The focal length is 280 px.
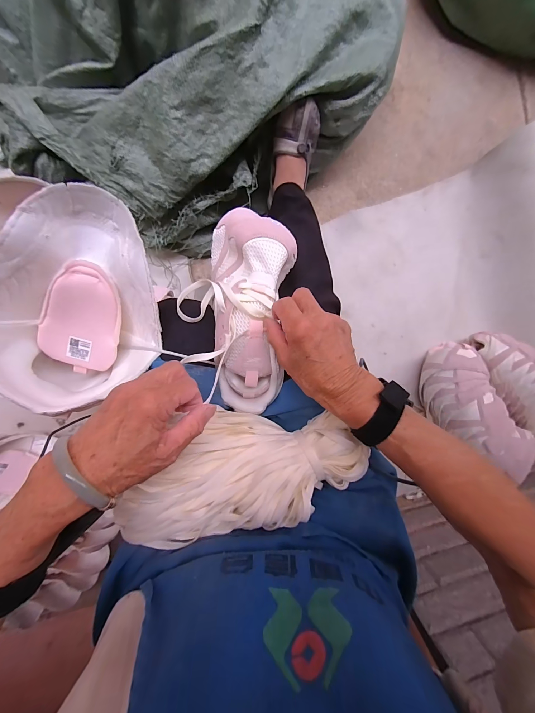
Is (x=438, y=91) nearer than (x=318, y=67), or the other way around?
(x=318, y=67)

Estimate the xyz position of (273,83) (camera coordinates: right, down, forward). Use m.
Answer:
(0.009, -0.449, 0.445)

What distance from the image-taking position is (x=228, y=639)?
21.0 cm

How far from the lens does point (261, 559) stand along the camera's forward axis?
26.6 cm

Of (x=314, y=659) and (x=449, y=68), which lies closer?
(x=314, y=659)

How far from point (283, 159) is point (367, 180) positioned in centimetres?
27.7

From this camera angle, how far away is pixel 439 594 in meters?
0.570

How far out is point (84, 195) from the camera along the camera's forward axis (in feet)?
0.822

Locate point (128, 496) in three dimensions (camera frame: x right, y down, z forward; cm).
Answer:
(-15.0, 14.9, 29.7)

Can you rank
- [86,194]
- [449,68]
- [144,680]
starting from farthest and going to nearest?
[449,68] > [86,194] > [144,680]

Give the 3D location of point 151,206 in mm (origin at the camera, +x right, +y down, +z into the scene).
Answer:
(-230, -297, 534)

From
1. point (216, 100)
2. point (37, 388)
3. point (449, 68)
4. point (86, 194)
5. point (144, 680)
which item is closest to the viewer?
point (144, 680)

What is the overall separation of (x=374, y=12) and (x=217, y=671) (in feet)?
2.915

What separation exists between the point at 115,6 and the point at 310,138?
39.1 centimetres

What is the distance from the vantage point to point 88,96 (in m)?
0.512

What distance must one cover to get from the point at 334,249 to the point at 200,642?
0.733 metres

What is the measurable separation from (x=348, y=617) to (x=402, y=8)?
880mm

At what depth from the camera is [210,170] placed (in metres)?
0.508

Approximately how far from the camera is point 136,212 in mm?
543

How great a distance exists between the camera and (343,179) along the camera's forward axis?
0.700 m

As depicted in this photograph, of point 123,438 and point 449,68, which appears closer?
point 123,438

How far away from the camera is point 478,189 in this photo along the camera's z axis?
2.341 feet

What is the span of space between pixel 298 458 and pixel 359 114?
661 mm
